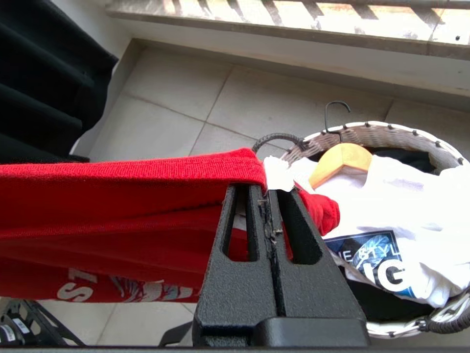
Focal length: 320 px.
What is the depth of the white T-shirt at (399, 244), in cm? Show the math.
Physical size ≈ 20.0 cm
Edges: (394, 293), (408, 165)
Size in the image = √((408 - 394)² + (293 - 165)²) = 129 px
Depth = focal length × physical size / size in the image = 320 × 20.0 / 129 = 49.6 cm
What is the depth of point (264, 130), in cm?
108.1
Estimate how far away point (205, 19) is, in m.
0.959
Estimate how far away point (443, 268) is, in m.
0.421
